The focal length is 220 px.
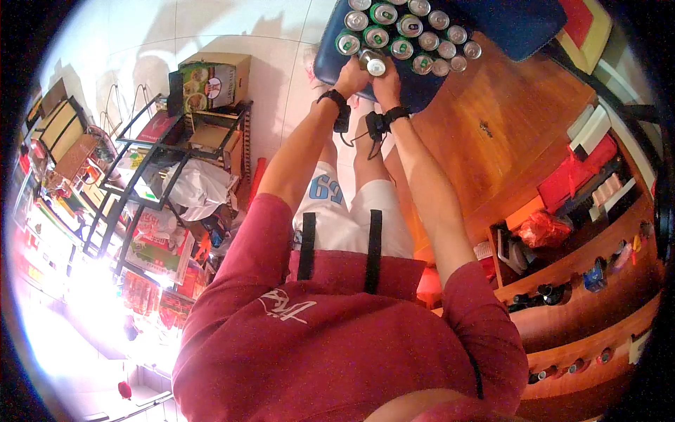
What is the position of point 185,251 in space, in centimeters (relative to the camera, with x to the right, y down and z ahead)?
(-76.3, 19.1, 82.8)

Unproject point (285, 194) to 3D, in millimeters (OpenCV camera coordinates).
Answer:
(-87, -26, 318)

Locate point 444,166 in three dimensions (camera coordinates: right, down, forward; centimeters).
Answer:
(41.2, -18.4, 79.2)

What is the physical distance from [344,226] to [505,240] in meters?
0.604

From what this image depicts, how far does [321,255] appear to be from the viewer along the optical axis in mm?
499

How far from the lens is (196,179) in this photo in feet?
2.578

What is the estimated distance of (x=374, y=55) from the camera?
411 millimetres

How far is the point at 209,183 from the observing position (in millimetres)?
821

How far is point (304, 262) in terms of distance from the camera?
1.625 feet

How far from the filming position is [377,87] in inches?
16.80

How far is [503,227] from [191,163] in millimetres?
1325

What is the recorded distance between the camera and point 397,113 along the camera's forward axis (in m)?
0.425

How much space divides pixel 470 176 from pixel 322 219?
0.526 m

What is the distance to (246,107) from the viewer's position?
3.445 feet

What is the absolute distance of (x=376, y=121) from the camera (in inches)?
17.52
